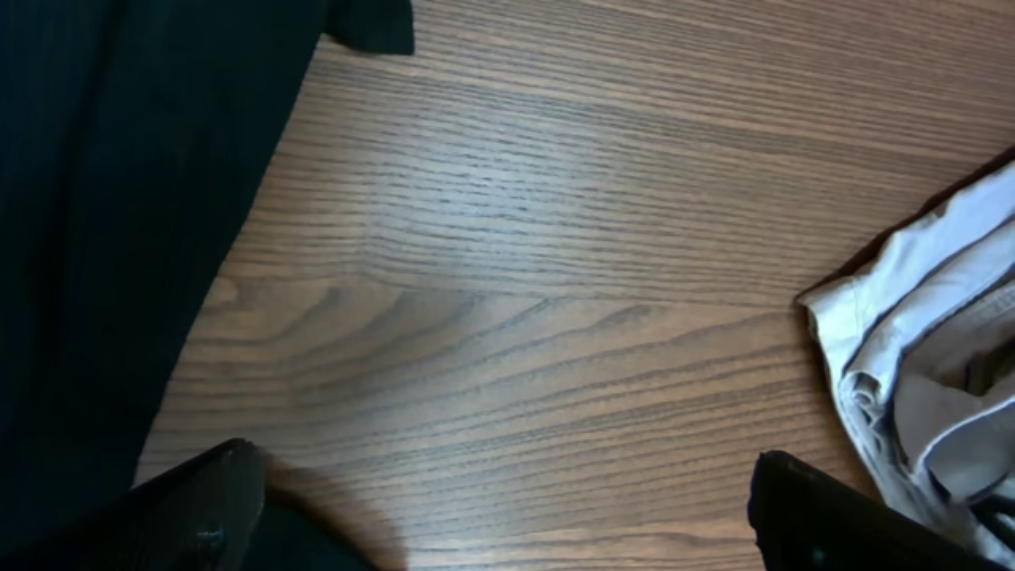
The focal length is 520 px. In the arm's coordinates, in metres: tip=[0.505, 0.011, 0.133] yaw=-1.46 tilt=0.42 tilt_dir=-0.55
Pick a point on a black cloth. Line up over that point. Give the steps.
Black cloth: pixel (149, 84)
Spot straight below the gripper: (422, 324)
Offset right in the image ≈ -0.095 m
Offset up in the image ≈ 0.093 m
Image right, in the arm's axes = (cos(yaw), sin(yaw)) = (cos(-1.46), sin(-1.46)) = (0.111, -0.994)
Image up, in the arm's axes = (-sin(yaw), cos(yaw)) = (0.994, 0.111)
Move = offset right * image right + offset up * image up = -0.095 * (0.111, -0.994) + 0.093 * (0.994, 0.111) = (0.082, 0.105) m
Goal = tip + move = (0.505, 0.011) + (0.082, 0.105) = (0.587, 0.116) m
Length of the move = sqrt(0.082^2 + 0.105^2) = 0.133 m
Lined up before the move (within 0.02 m)? 0.133 >= 0.02, so no
